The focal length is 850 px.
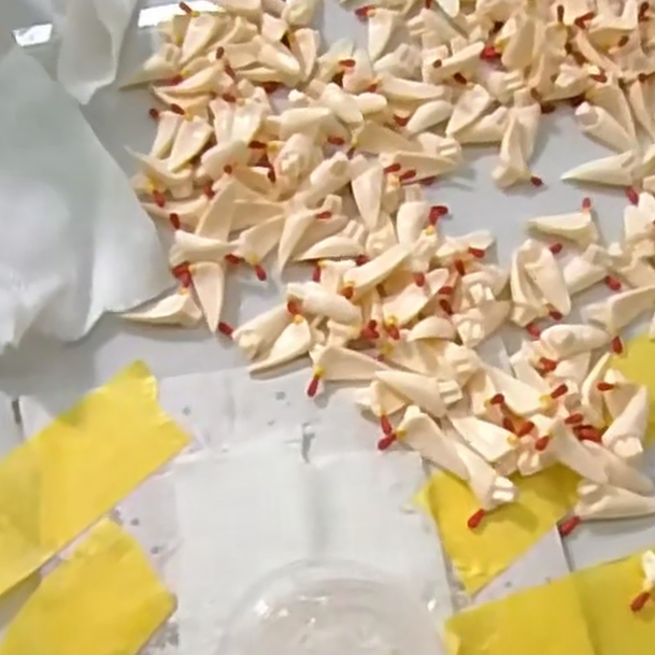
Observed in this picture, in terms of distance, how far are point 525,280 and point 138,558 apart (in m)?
0.094

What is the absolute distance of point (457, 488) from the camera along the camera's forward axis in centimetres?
16.1

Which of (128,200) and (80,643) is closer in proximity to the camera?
(80,643)

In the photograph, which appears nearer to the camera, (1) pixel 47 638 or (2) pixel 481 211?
(1) pixel 47 638

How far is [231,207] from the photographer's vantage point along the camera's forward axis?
17.6 cm

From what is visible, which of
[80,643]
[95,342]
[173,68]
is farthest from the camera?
[173,68]

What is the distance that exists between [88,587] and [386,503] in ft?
0.178

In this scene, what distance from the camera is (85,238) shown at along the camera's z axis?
0.173m

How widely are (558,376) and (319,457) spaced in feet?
0.162

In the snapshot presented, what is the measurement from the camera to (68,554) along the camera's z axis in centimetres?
15.1

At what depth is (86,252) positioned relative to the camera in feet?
0.566

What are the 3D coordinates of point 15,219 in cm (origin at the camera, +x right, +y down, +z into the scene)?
(-6.2, -2.1, 16.6)

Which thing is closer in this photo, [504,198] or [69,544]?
[69,544]

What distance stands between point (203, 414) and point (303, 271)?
0.121 feet

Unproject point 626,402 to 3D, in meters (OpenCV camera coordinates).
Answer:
(0.057, 0.014, 0.169)

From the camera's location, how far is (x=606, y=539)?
0.535 feet

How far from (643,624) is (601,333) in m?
0.054

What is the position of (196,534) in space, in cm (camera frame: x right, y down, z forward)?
(-2.3, 3.7, 15.3)

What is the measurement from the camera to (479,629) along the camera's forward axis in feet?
0.496

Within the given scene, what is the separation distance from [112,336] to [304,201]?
0.159 ft

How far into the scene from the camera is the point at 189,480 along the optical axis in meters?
0.157

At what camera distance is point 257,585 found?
0.487 feet

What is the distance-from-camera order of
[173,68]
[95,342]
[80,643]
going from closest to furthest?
[80,643] → [95,342] → [173,68]
